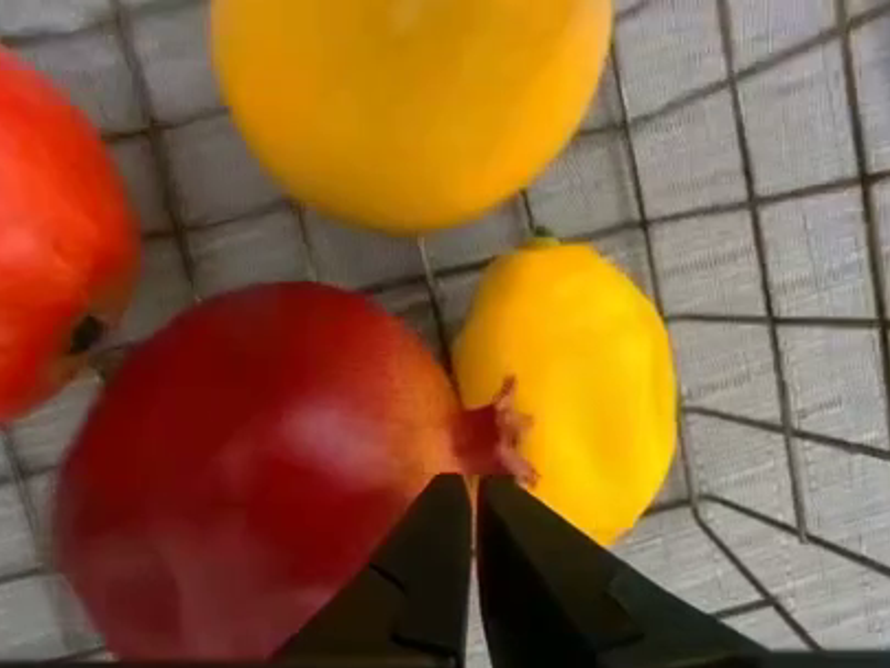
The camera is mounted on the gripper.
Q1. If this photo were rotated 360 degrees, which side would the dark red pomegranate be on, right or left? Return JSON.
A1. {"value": "left"}

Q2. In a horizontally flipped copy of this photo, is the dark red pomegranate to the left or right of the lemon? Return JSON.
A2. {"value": "right"}

